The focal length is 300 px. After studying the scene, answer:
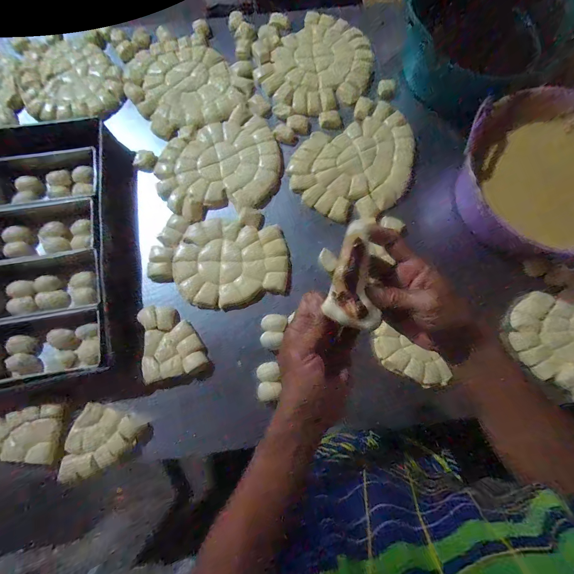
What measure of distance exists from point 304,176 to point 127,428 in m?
0.542

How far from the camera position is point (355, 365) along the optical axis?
0.614m

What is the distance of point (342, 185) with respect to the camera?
0.575 meters

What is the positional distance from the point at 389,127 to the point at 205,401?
0.622 meters

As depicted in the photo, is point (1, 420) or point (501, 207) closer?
point (1, 420)

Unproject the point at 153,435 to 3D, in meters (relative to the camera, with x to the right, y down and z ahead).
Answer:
(-0.222, 0.246, 0.496)

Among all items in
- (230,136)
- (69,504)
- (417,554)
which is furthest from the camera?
(230,136)

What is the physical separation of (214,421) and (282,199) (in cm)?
41.7

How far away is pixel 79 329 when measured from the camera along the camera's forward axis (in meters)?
0.510

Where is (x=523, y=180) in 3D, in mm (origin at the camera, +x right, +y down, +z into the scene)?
(447, -202, 565)

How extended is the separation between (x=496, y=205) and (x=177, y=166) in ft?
2.118

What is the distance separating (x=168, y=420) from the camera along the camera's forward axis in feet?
1.643

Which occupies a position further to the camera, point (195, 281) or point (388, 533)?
point (195, 281)

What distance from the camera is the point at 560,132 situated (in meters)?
0.508

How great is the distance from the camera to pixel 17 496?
0.482 m

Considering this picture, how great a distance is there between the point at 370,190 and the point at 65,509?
74.0 cm

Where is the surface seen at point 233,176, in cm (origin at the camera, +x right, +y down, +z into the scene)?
(-10.2, -21.2, 57.3)

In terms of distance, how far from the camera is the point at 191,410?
50.1 centimetres

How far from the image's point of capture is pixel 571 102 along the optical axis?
0.500 metres

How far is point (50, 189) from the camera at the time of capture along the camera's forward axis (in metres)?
0.552

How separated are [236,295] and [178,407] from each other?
21.0 cm

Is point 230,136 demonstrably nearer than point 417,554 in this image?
No

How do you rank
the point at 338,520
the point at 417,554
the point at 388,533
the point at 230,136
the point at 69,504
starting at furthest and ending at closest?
the point at 230,136 → the point at 69,504 → the point at 338,520 → the point at 388,533 → the point at 417,554
